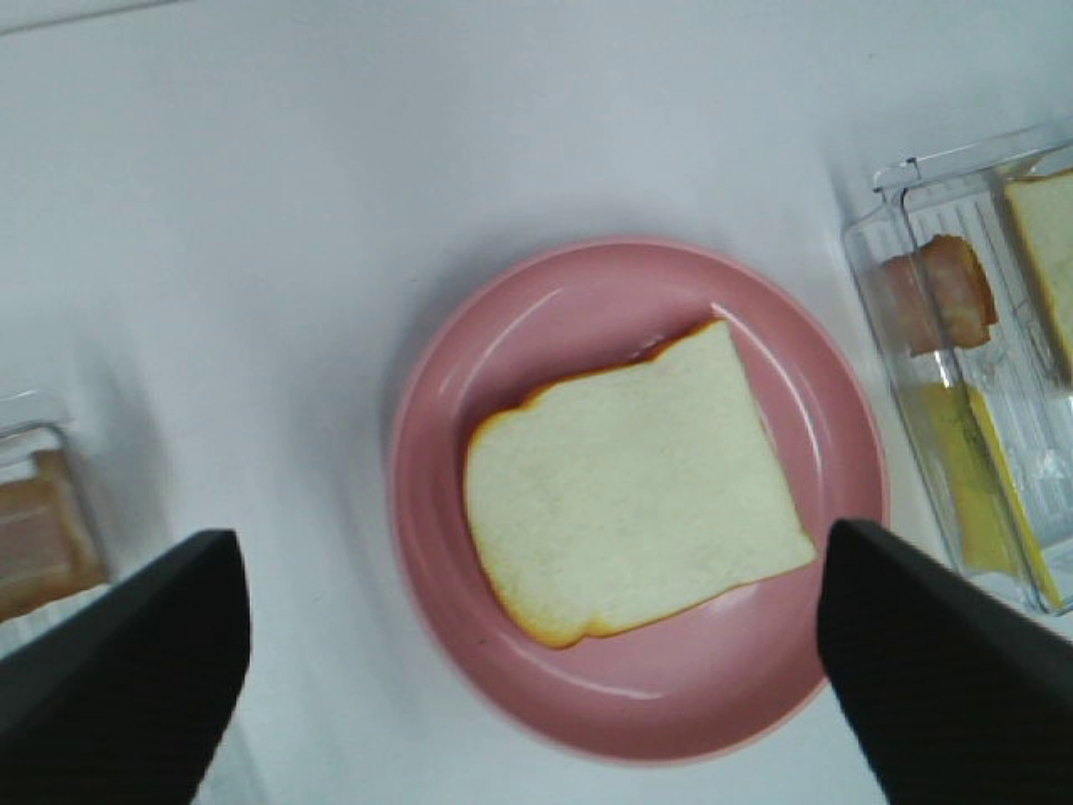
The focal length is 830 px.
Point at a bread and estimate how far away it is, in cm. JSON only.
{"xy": [629, 487], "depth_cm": 32.7}
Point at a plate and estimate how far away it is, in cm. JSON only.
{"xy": [505, 321], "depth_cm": 33.8}
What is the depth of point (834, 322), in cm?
38.4
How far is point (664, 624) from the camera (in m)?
0.347
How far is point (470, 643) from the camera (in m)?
0.318
